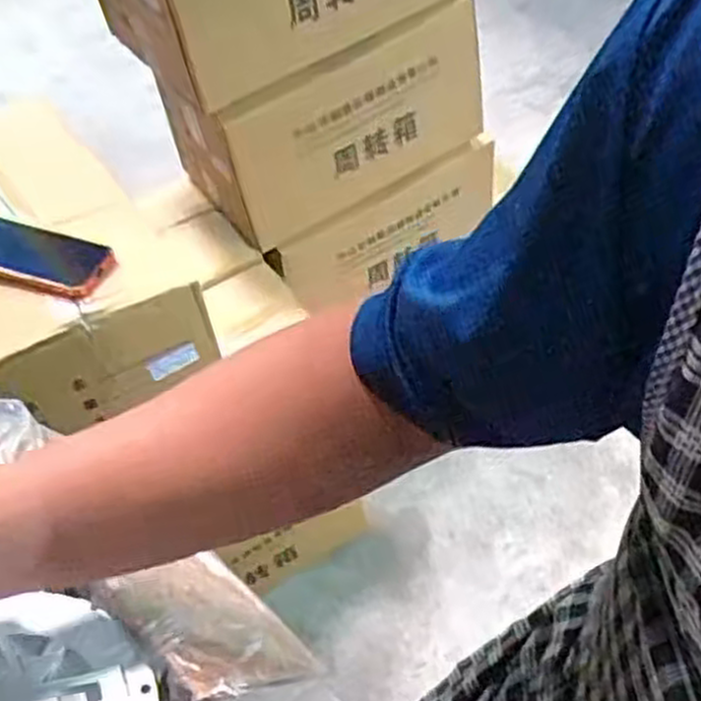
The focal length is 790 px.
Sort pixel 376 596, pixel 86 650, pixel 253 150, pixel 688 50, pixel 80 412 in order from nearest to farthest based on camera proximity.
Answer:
1. pixel 688 50
2. pixel 86 650
3. pixel 80 412
4. pixel 253 150
5. pixel 376 596

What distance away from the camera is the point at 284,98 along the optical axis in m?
1.144

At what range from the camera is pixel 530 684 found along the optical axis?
0.456 meters

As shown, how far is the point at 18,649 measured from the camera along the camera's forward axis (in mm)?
396

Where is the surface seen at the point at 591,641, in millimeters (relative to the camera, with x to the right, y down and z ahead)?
(140, 169, 422)

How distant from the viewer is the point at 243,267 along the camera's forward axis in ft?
4.127

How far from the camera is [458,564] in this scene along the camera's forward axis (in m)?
1.328

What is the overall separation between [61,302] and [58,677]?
1.893ft

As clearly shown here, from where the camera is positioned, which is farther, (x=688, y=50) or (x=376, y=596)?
(x=376, y=596)

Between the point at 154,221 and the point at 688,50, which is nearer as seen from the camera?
the point at 688,50

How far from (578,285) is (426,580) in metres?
1.134

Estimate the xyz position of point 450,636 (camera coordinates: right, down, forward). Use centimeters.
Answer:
(17.0, 48.8, 126.4)

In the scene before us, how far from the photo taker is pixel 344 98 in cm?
118.4

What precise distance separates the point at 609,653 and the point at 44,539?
0.275 metres

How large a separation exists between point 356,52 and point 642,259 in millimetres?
987

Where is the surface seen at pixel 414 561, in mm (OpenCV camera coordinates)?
(111, 369, 1319)

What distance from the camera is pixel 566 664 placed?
45.1 centimetres

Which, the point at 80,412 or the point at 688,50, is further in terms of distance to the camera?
the point at 80,412

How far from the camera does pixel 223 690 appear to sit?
368mm

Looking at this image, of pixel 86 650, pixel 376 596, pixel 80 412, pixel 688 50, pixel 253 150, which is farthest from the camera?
pixel 376 596

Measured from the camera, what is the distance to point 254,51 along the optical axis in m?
1.080

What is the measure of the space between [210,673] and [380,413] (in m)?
0.154

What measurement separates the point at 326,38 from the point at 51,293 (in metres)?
0.492
